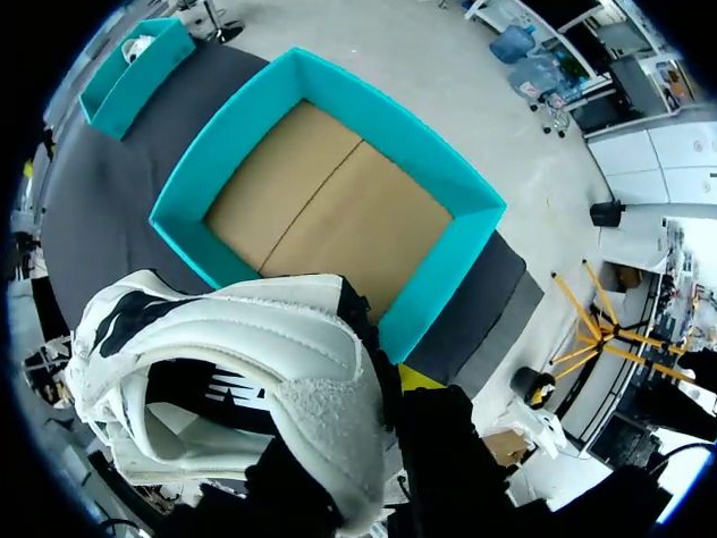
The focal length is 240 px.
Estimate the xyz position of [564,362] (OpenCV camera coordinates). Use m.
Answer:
(1.796, 0.820, 1.390)

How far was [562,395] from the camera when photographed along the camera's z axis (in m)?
1.451

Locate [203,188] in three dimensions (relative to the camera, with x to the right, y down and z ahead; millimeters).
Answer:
(-239, -123, 295)

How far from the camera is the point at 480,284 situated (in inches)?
16.37

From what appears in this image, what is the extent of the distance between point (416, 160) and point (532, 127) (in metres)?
1.765

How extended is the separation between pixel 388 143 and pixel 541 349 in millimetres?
1873

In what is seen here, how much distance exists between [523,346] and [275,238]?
1.712 metres

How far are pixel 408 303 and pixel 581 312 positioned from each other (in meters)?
1.679

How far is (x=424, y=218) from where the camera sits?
1.267 feet

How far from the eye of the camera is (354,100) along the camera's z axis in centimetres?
26.7

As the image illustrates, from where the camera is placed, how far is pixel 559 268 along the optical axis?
132.7 centimetres

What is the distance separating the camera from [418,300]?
1.060ft

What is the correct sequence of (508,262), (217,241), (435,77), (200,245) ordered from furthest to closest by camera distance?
(435,77) > (508,262) > (217,241) > (200,245)

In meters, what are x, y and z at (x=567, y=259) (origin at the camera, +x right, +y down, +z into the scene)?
(1.623, -0.094, 1.331)

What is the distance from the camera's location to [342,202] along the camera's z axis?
371 mm

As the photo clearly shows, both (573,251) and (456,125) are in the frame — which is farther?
(573,251)

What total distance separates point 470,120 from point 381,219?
1321mm

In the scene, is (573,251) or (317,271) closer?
(317,271)

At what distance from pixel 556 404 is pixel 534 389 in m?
1.002

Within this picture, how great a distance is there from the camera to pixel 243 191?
35.1cm

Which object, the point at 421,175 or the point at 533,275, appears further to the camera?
the point at 533,275

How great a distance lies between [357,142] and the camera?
1.185ft

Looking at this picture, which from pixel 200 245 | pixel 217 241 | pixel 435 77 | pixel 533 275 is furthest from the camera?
pixel 533 275
